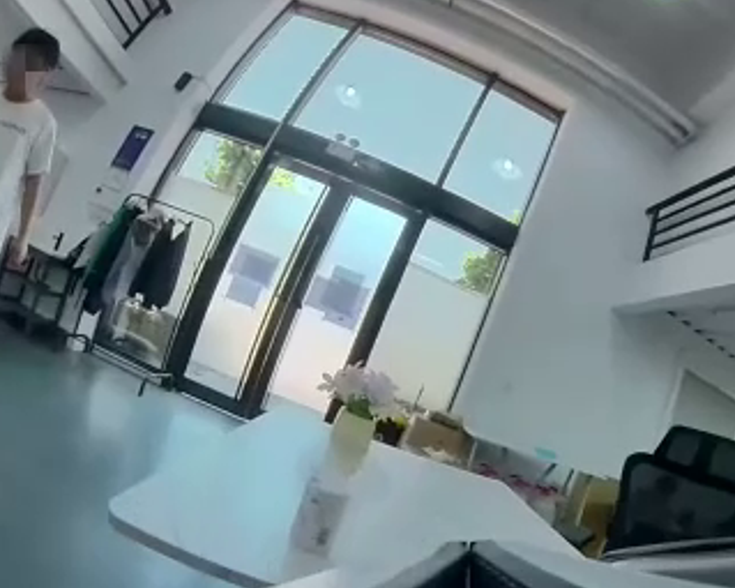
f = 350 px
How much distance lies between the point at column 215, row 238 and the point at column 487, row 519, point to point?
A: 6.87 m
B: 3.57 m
B
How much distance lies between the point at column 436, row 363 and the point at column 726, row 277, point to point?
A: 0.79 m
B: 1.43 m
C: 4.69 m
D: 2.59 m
D
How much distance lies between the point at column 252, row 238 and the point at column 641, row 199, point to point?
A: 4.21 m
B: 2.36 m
A
